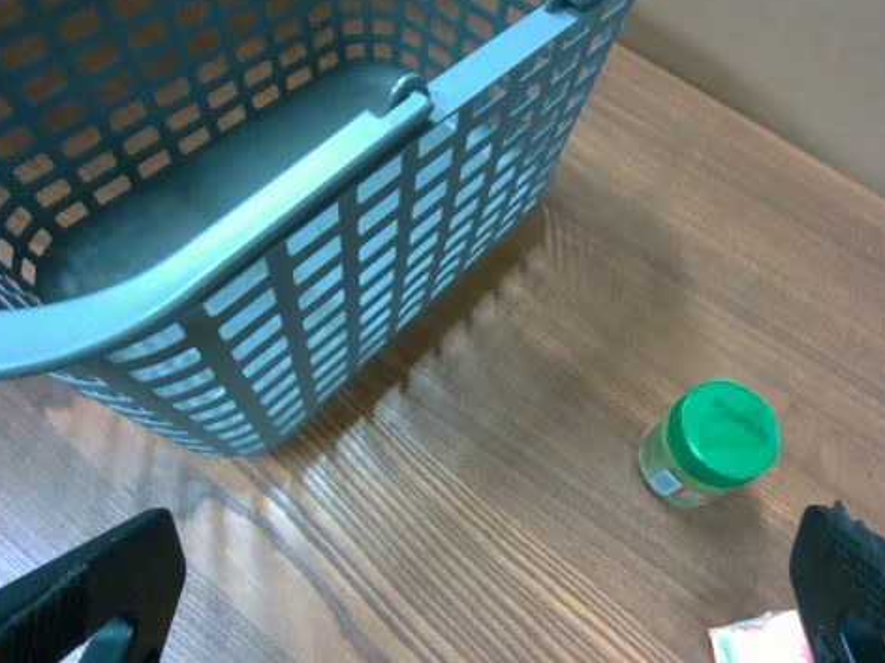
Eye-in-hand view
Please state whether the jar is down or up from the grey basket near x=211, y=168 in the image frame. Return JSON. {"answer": "down"}
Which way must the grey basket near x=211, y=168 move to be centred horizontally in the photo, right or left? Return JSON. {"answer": "right"}
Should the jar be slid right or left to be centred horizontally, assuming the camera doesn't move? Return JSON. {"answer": "left"}
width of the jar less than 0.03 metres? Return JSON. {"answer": false}
